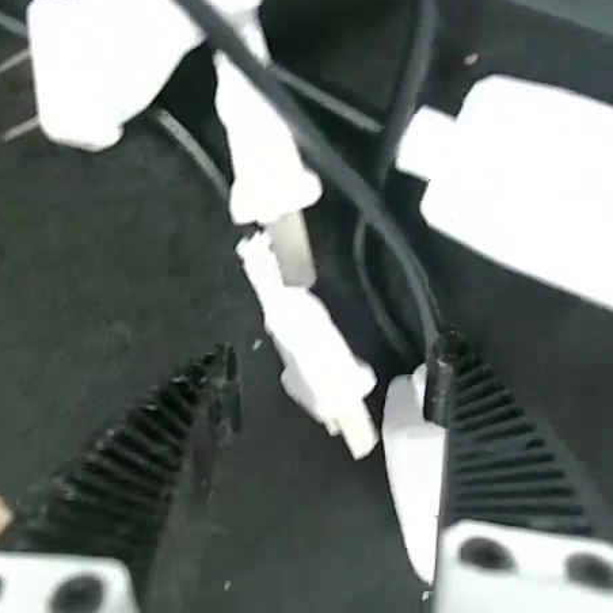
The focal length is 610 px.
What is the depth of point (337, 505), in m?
0.168
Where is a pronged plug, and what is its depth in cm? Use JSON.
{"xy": [96, 50], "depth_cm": 10.0}
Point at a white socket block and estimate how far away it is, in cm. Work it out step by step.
Position in the image: (577, 206)
Opposite edges: (545, 282), (611, 107)
Apparent span = √((611 - 545)² + (282 - 107)²) = 187 px
Physical span ≈ 2.9 cm
Depth = focal length × physical span / apparent span = 610 × 2.9 / 187 = 9.5 cm
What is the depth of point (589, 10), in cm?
10.6
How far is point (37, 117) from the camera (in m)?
0.120
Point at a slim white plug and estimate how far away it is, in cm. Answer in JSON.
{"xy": [305, 343], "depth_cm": 12.5}
